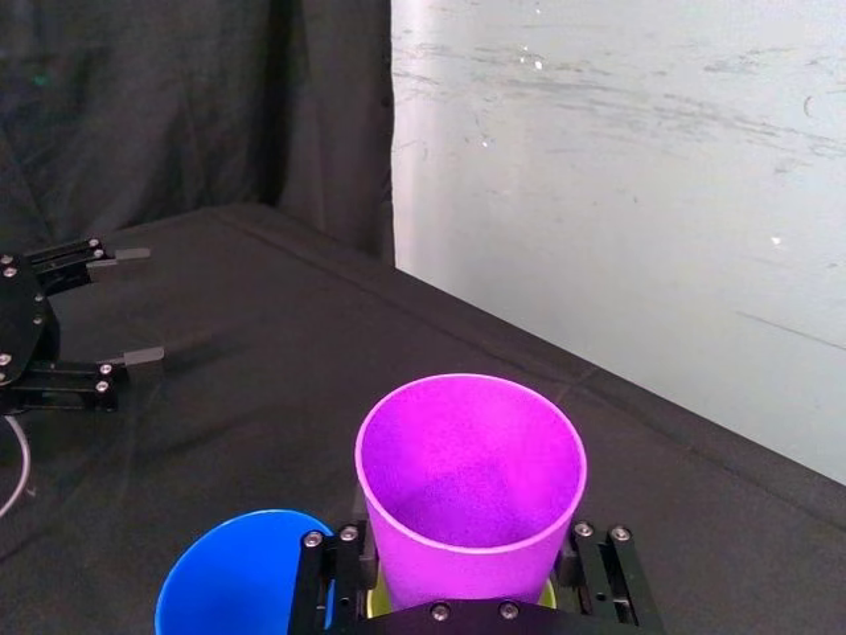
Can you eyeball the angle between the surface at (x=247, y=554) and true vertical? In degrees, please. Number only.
5
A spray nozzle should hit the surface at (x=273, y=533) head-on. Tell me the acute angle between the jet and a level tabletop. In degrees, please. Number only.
5
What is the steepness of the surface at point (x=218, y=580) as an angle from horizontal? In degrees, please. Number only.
84
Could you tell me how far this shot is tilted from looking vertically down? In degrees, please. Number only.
58
